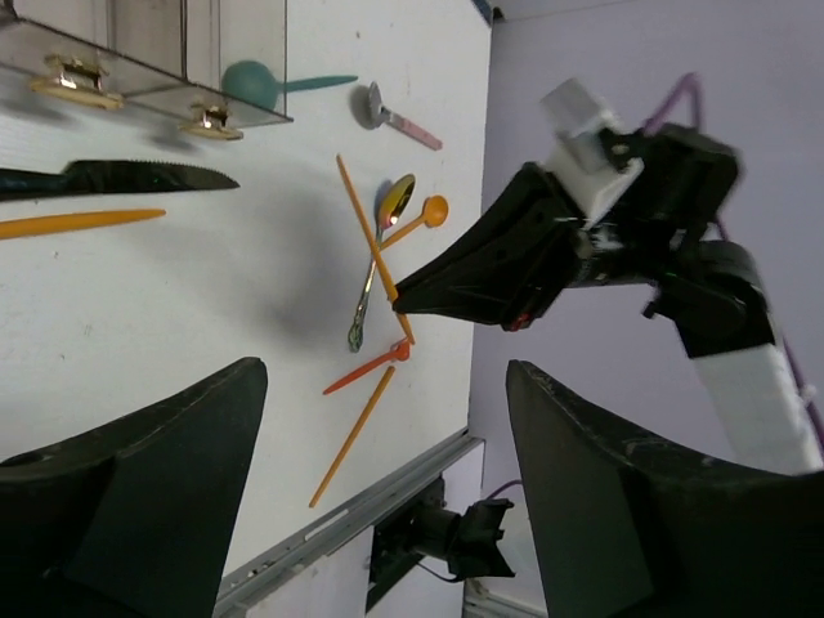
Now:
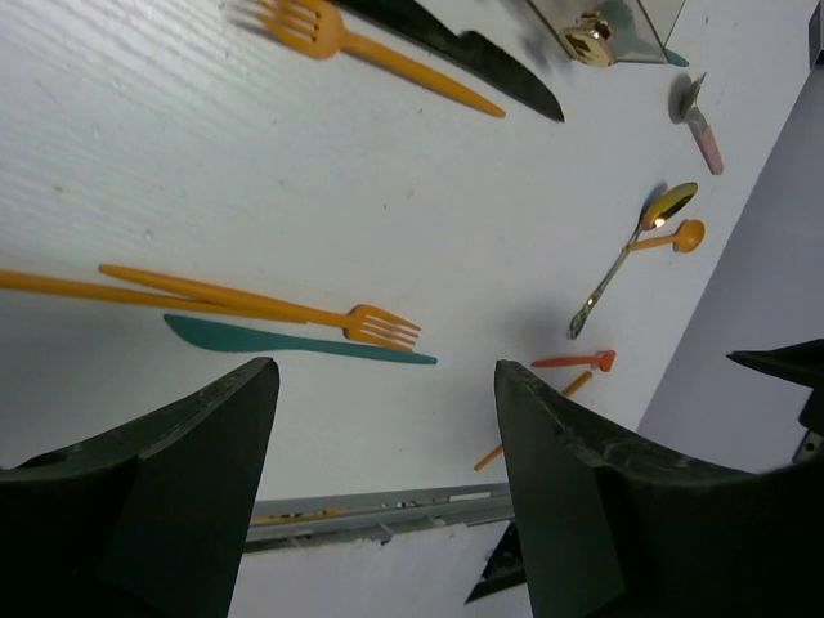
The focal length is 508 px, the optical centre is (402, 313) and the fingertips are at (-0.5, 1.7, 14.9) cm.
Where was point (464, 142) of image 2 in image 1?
[129, 257]
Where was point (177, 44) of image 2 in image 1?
out of view
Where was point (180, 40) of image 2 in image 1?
out of view
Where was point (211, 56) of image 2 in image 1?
out of view
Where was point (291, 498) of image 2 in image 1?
out of view
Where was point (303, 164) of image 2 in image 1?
out of view
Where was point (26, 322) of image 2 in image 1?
out of view
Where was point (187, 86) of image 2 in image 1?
out of view
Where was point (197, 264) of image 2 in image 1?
out of view
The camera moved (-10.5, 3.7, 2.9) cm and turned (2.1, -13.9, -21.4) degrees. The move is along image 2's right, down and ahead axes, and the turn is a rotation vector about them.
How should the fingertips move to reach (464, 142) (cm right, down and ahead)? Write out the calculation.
Match in image 1: (129, 257)
Lens distortion: small
With the camera's turn undone = (129, 257) rotated by (-2.1, 13.9, 21.4) degrees = (302, 214)
Shift in x = 302 - 464 = -162 px
Pixels from centre = 302 - 402 = -100 px
Depth = (focal length * move right - pixels from centre * move ahead) / shift = (508 * (-10.5) - (-100) * 2.9) / (-162) = (-5334 - (-290)) / (-162) = -5044 / (-162) = 31.1 cm
Right of the camera = (x - centre x) * depth / focal length = (464 - 402) * 31.1 / 508 = 3.8 cm
Down from the camera = (y - centre y) * depth / focal length = (142 - 313) * 31.1 / 508 = -10.5 cm
Offset = (right, down, depth) - fingertips = (3.8, -10.5, 31.1) - (-0.5, 1.7, 14.9) = (4.3, -12.2, 16.2) cm
Between the fingers? no
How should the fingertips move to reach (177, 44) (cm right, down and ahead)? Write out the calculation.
Match in image 1: out of view, so can't triangulate
Depth by eye ~ 18.8 cm
Right of the camera ~ -8.5 cm
Down from the camera ~ -10.1 cm
Offset = (right, down, depth) - fingertips = (-8.5, -10.1, 18.8) - (-0.5, 1.7, 14.9) = (-8.0, -11.8, 3.9) cm
Between the fingers? no
